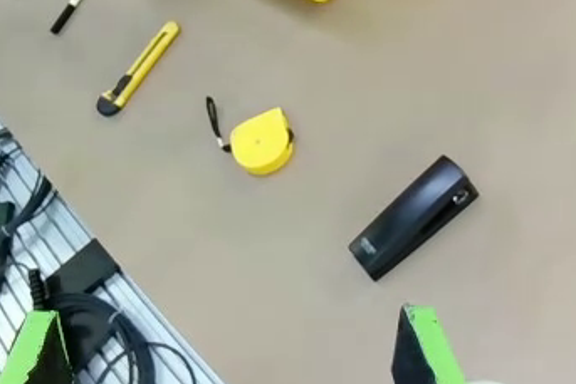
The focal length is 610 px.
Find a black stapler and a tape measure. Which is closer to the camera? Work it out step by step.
Black stapler: at (444, 192), depth ≈ 46.4 cm
Tape measure: at (261, 143), depth ≈ 59.3 cm
Comparison: 46.4 < 59.3
Closer: black stapler
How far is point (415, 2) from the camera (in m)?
0.621
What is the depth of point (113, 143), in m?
0.710
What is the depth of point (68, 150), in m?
0.736
